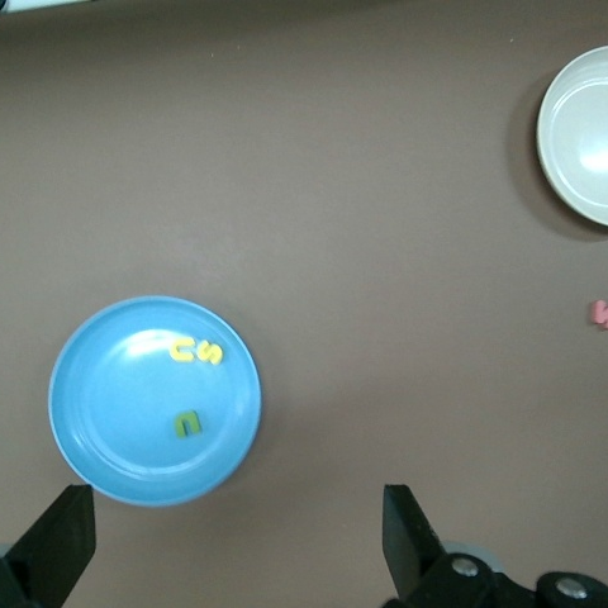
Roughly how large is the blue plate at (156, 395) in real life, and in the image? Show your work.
Actual size: about 19.7 cm
Edges: (50, 401), (260, 401)
Size in the image = 260 - 50 = 210 px
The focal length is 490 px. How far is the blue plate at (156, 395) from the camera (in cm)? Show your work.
Depth = focal length * actual size / size in the image = 490 * 19.7 / 210 = 46.0 cm
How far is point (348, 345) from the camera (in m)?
0.508
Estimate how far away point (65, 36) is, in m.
0.494
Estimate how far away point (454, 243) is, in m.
0.522
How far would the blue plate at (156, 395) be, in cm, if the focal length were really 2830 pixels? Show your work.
Depth = focal length * actual size / size in the image = 2830 * 19.7 / 210 = 265.5 cm
